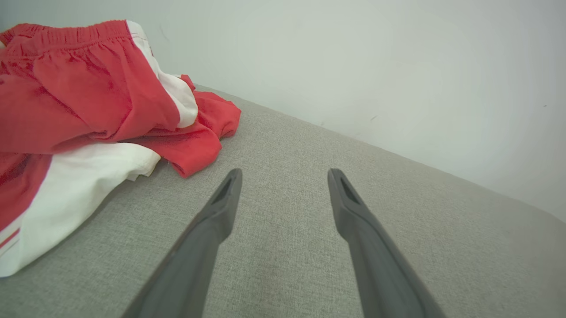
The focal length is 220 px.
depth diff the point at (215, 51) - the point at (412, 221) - 25.6 centimeters.
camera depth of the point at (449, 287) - 19.5 centimeters.
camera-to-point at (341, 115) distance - 55.3 centimeters.
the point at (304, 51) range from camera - 48.2 centimeters.
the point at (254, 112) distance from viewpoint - 35.9 centimeters.
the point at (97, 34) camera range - 15.3 centimeters.
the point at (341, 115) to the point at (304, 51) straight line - 18.0 centimeters.
